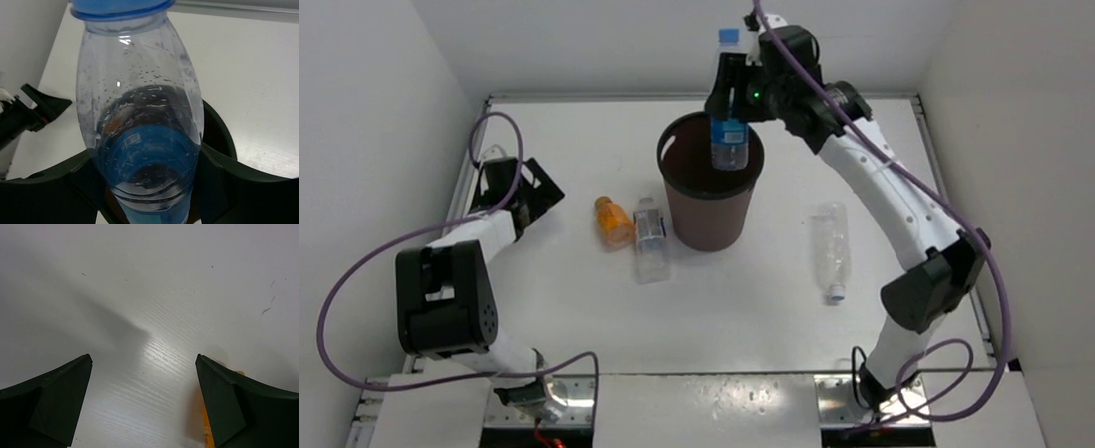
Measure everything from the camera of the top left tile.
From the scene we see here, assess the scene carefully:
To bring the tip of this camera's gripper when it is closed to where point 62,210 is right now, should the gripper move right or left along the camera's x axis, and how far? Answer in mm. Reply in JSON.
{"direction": "left", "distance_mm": 31}

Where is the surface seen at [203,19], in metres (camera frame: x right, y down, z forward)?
(0.136, -0.254, 0.489)

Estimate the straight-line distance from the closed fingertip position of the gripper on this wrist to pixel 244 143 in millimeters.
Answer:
340

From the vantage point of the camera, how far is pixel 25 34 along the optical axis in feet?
2.191

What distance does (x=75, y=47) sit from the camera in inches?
24.56

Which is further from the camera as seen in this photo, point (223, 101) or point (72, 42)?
point (72, 42)

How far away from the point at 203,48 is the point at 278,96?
209mm

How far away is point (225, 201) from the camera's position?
0.076 meters

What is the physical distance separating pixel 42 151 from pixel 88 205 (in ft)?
2.010

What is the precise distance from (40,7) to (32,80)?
27.9 centimetres

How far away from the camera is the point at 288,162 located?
1.250ft

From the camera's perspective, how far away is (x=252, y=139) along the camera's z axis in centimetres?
41.0

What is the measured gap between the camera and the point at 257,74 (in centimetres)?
42.6

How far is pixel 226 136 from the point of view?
204 millimetres

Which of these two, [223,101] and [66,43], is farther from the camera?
[66,43]

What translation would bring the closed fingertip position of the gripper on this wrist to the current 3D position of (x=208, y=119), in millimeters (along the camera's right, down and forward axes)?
(70, -14, 74)

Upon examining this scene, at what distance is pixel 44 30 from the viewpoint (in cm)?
72.4

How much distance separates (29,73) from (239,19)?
0.758 m

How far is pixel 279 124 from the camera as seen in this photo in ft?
1.301

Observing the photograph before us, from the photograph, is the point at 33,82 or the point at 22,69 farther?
the point at 33,82

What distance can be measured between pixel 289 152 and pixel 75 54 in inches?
26.10

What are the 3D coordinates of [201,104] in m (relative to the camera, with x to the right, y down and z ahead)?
(0.057, -0.012, 0.214)

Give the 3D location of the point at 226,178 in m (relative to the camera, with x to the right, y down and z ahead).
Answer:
(0.030, 0.027, 0.076)

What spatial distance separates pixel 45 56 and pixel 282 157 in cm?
87.9

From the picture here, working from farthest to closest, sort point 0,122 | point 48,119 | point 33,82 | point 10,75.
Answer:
point 33,82
point 10,75
point 48,119
point 0,122

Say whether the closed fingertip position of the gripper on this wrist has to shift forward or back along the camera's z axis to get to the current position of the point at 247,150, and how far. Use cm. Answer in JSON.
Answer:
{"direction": "forward", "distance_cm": 26.1}

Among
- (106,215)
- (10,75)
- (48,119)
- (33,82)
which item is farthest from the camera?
(33,82)
